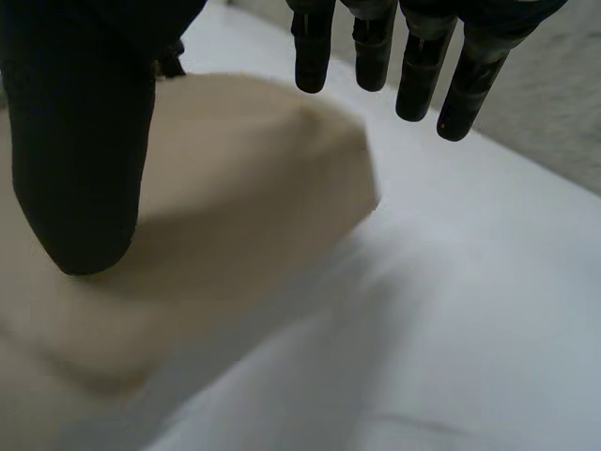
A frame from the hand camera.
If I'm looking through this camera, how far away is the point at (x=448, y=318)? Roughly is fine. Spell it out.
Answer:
two hundred twenty-eight millimetres
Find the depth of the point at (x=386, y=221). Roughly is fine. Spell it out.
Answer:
two hundred ninety-four millimetres
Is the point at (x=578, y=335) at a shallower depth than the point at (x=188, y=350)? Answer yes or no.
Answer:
no
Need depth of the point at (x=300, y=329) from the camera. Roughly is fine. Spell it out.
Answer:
one hundred ninety-two millimetres
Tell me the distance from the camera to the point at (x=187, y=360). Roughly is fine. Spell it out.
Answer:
one hundred sixty-five millimetres
